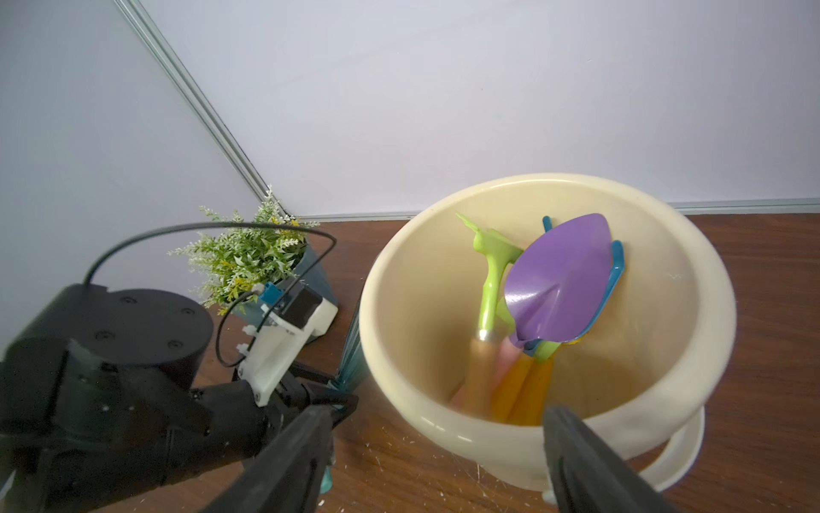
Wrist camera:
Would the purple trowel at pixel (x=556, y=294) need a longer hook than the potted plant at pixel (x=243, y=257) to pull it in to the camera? no
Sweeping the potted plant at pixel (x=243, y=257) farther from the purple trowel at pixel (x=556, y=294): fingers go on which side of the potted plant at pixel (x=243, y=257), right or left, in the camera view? right
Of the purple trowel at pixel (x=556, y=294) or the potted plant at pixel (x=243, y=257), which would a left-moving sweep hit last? the potted plant
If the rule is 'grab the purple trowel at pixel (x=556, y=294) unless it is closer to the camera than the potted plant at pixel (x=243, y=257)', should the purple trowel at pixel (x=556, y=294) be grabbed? no
